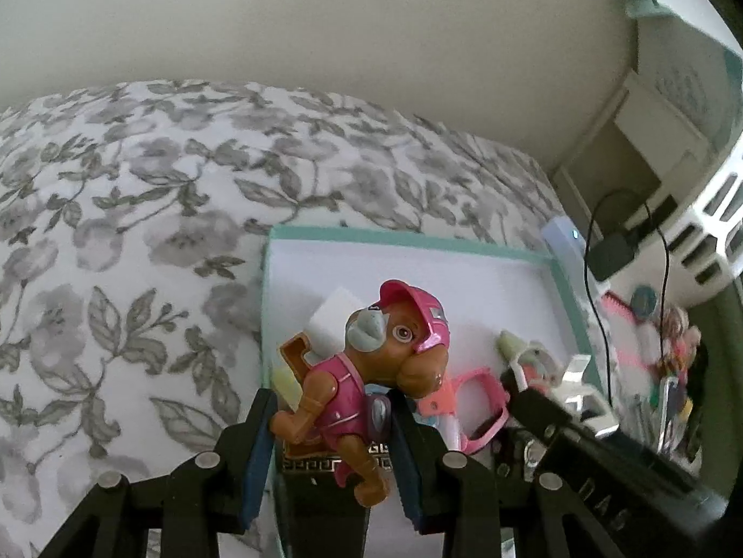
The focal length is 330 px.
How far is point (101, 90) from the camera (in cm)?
32.6
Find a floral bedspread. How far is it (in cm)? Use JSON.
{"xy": [81, 241], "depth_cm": 21.8}
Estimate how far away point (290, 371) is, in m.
0.183
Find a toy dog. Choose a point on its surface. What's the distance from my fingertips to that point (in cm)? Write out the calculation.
Where the fingertips would meet: pixel (326, 400), depth ~ 13.1 cm
Toy dog: pixel (398, 341), depth ~ 10.7 cm
Ahead = object depth - fingertip depth = 10.7 - 13.1 = -2.4 cm
Right of the fingertips ~ 2.4 cm
Down from the fingertips ~ -2.6 cm
Total distance = sqrt(ahead**2 + right**2 + down**2) = sqrt((-2.4)**2 + 2.4**2 + (-2.6)**2) = 4.3 cm
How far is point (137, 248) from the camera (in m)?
0.227
